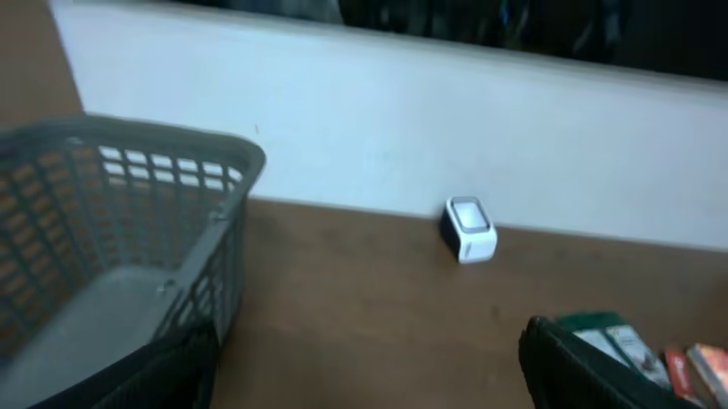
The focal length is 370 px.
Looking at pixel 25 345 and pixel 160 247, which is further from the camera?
pixel 160 247

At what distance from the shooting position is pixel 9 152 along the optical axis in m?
0.426

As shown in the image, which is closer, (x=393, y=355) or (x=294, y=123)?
(x=393, y=355)

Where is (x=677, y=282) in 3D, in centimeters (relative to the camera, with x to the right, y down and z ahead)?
(67.5, 16.9, 79.7)

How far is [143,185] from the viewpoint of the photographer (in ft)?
1.825

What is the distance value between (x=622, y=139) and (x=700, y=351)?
0.415 metres

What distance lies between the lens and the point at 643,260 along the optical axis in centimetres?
84.8

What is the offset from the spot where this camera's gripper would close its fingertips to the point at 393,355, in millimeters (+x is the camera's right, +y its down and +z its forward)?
(40, 197, 471)

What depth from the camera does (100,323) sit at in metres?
0.535

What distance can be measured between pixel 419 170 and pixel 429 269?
221 millimetres

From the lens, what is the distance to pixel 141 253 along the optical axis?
0.606m

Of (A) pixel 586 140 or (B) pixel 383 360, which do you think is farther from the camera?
(A) pixel 586 140

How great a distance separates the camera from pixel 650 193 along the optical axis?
84.5 cm

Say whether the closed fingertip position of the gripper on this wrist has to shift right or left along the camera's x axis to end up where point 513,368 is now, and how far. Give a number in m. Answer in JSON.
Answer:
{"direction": "right", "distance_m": 0.228}

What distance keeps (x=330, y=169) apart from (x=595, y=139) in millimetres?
566

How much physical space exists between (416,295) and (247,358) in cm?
30.4

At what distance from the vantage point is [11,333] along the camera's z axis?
1.506ft

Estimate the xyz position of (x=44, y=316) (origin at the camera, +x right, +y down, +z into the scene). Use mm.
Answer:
(-446, 154, 504)

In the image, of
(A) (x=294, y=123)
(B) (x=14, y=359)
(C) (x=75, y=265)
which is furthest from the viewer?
(A) (x=294, y=123)

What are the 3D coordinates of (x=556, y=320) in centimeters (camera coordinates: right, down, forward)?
(33.8, 20.8, 65.7)

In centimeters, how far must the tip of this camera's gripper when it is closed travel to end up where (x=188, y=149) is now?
47.6

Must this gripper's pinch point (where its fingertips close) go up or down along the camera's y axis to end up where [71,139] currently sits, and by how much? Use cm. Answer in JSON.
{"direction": "up", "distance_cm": 12.1}

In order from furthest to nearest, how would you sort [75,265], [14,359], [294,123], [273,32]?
1. [294,123]
2. [273,32]
3. [75,265]
4. [14,359]

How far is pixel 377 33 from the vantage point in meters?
0.675

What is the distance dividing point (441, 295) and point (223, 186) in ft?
1.386

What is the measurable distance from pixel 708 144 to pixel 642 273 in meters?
0.303

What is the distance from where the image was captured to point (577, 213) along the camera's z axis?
34.54 inches
